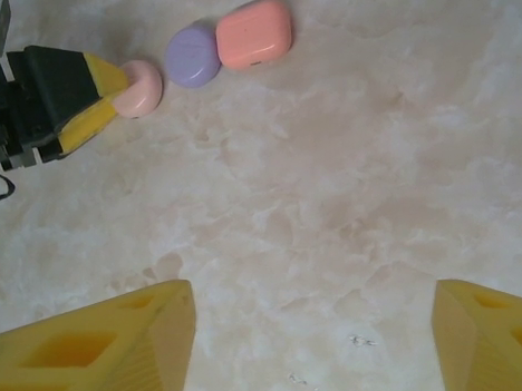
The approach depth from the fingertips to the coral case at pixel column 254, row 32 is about 24.8 cm.
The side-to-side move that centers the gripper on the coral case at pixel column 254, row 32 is 4.0 cm left.
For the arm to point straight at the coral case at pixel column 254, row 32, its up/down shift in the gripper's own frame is 0.2 cm up.
